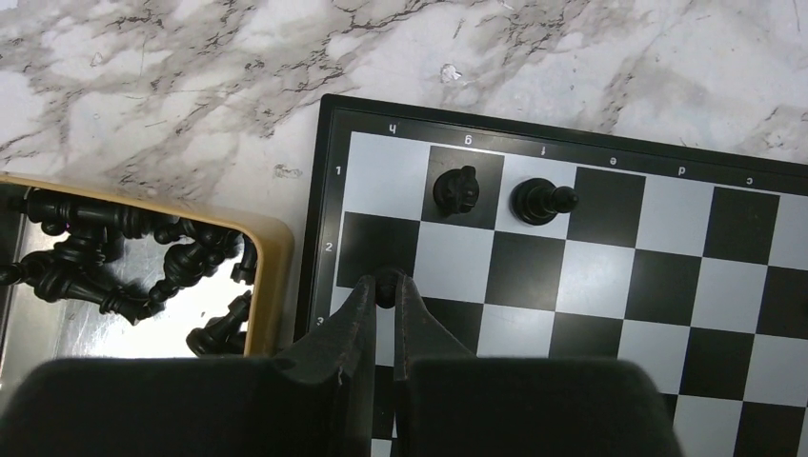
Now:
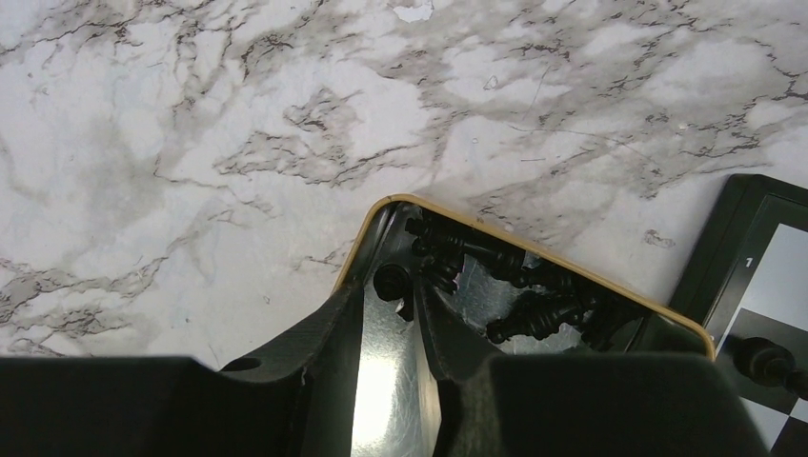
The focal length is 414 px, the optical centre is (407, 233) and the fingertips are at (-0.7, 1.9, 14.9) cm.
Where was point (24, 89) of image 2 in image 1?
out of view
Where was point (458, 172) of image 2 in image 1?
[89, 149]
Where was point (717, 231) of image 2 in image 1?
[316, 151]
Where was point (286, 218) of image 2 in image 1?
out of view
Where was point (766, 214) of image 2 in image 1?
[337, 126]
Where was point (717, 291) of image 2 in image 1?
[320, 202]
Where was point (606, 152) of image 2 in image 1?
[220, 104]
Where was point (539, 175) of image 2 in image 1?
[166, 136]
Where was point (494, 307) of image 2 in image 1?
[155, 269]
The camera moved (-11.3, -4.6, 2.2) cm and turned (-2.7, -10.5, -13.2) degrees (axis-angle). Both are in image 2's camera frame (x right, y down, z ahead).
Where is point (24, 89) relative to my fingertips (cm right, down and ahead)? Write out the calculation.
Match in image 1: out of view, so can't triangulate
Depth ~ 20.1 cm
Right of the camera ~ -18.8 cm
Down from the camera ~ -7.1 cm
From the fingertips = (right, down, depth) - fingertips = (-18.8, -7.1, 20.1) - (-0.7, 1.9, 14.9) = (-18.1, -9.0, 5.2) cm
Would the fingertips close on that exact spot? no
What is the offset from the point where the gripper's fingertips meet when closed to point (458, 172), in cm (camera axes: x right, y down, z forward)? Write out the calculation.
Match in image 1: (89, 149)
Lens distortion: small
Corrected for the turn = (89, 149) rotated by (2.7, 10.5, 13.2) degrees = (218, 83)
Disparity in x = 218 - 458 = -240 px
Pixels from centre = 218 - 407 = -189 px
Depth = (focal length * move right - pixels from centre * move ahead) / disparity = (414 * (-11.3) - (-189) * 2.2) / (-240) = (-4678.2 - (-415.8)) / (-240) = -4262.4 / (-240) = 17.8 cm
Right of the camera = (x - centre x) * depth / focal length = (458 - 407) * 17.8 / 414 = 2.2 cm
Down from the camera = (y - centre y) * depth / focal length = (172 - 233) * 17.8 / 414 = -2.6 cm
From the fingertips = (right, down, depth) - fingertips = (2.2, -2.6, 17.8) - (-0.7, 1.9, 14.9) = (2.9, -4.5, 2.9) cm
Would the fingertips close on that exact spot? no
